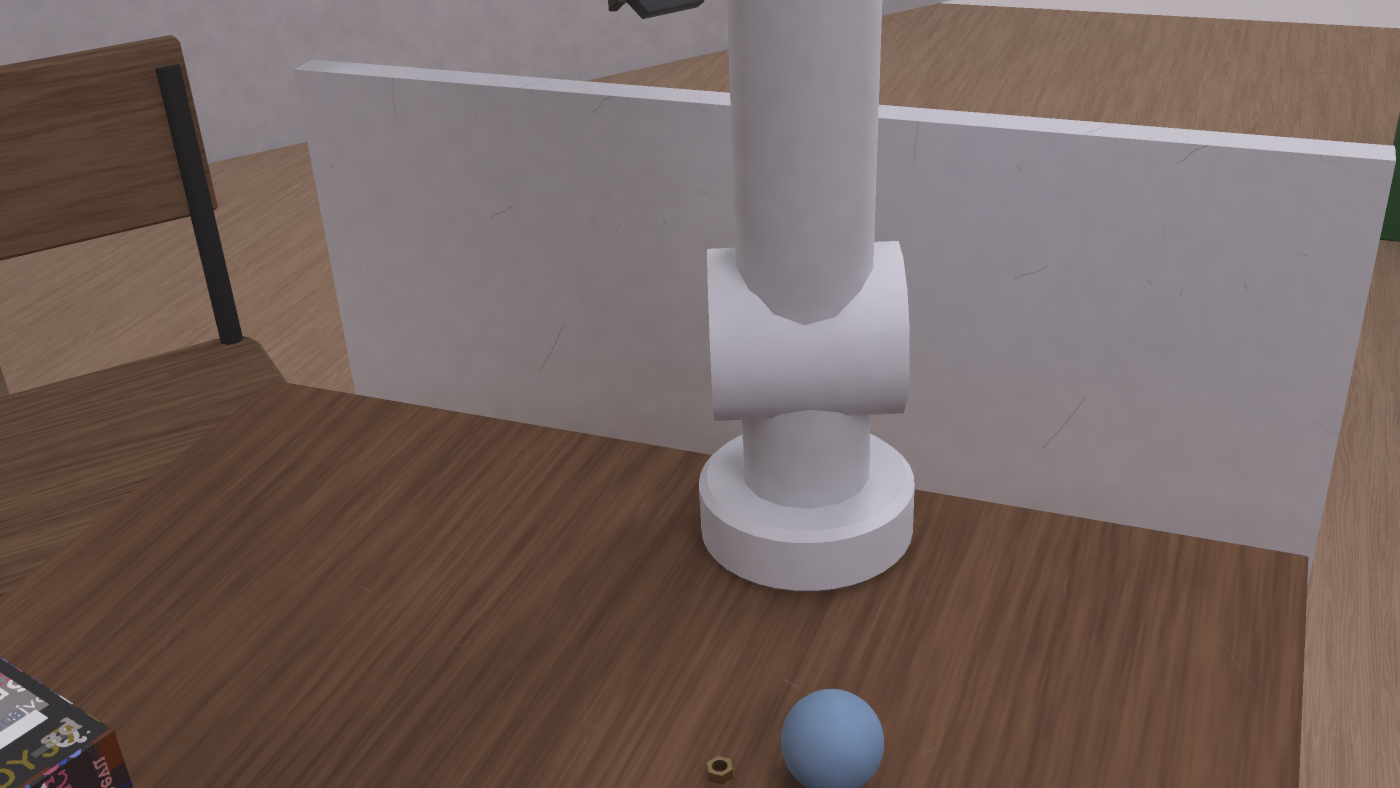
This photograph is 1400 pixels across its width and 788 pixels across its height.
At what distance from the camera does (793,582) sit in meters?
0.664

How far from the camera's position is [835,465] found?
0.659 meters

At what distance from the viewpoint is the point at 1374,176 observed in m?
0.671

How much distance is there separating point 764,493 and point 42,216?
130.0cm

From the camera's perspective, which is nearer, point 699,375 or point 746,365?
point 746,365

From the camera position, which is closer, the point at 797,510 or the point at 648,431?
the point at 797,510

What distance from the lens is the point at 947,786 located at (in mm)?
562

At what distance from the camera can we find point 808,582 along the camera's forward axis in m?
0.663

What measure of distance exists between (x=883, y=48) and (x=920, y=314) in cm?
370.8

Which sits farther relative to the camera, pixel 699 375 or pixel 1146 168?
pixel 699 375

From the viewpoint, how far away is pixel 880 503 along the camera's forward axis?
0.669 meters

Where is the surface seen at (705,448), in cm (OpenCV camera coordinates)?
(0.3, 3.4, 89.2)

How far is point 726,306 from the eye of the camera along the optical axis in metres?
0.619

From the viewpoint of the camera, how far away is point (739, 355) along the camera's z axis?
0.619 meters

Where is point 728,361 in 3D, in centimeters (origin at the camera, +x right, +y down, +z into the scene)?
(1.2, -1.4, 62.0)

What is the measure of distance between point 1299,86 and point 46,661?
3.862 meters

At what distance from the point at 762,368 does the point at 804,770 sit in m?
0.172
